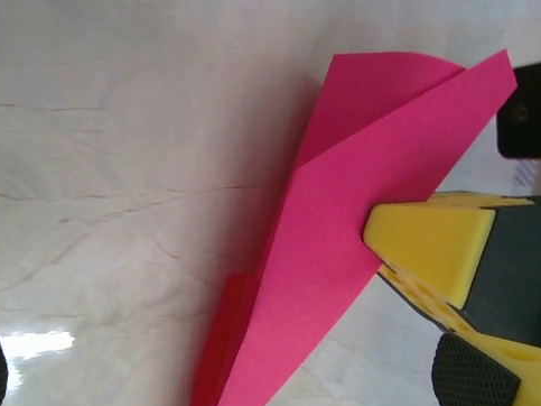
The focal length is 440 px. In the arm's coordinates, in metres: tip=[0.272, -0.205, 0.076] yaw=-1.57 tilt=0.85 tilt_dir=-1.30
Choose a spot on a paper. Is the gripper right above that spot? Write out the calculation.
Paper: pixel (398, 116)
Going straight down, the gripper lands at: (70, 274)
Error right in the image ≈ 0.103 m
Error up in the image ≈ 0.043 m
Image right, in the arm's axes = (cos(yaw), sin(yaw)) = (cos(-1.57), sin(-1.57)) = (0.001, -1.000)
Image up, in the arm's axes = (-sin(yaw), cos(yaw)) = (1.000, 0.001)
Move = error right × image right + error up × image up = 0.103 × (0.001, -1.000) + 0.043 × (1.000, 0.001) = (0.043, -0.103) m
Goal = tip + move = (0.272, -0.205) + (0.043, -0.103) = (0.315, -0.308) m
Distance to move = √(0.043² + (-0.103)²) = 0.112 m
Lined up (within 0.02 m)? 0.112 ≥ 0.02, so no
